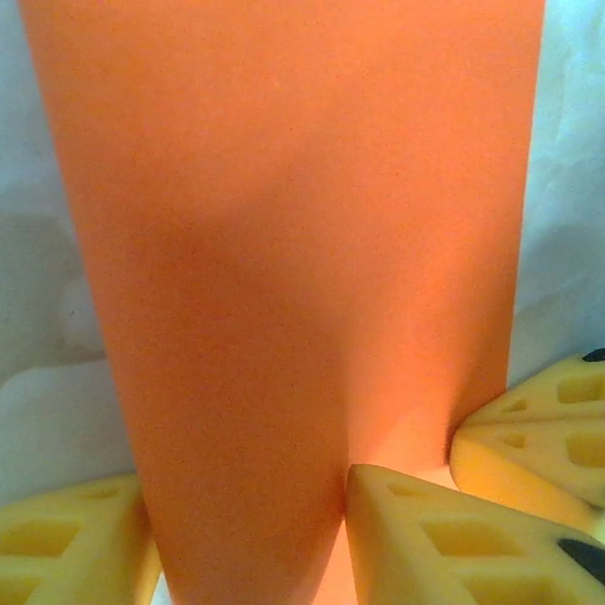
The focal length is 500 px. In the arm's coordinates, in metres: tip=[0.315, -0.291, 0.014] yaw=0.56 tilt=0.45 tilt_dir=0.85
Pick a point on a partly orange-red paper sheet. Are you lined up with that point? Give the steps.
Partly orange-red paper sheet: pixel (295, 175)
Going straight down, the gripper lands at: (250, 487)
Offset right in the picture ~ 0.006 m
Offset up in the picture ~ 0.057 m
Picture right, in the arm's axes = (cos(yaw), sin(yaw)) = (cos(0.56), sin(0.56)) = (0.847, 0.531)
Picture up, in the arm's axes = (-sin(yaw), cos(yaw)) = (-0.531, 0.847)
Move = offset right * picture right + offset up * picture up = 0.006 * (0.847, 0.531) + 0.057 * (-0.531, 0.847) = (-0.025, 0.051) m
Goal = tip + move = (0.315, -0.291) + (-0.025, 0.051) = (0.290, -0.240) m
Distance to move = sqrt((-0.025)**2 + 0.051**2) = 0.057 m
Lined up (within 0.02 m)? 0.057 >= 0.02, so no
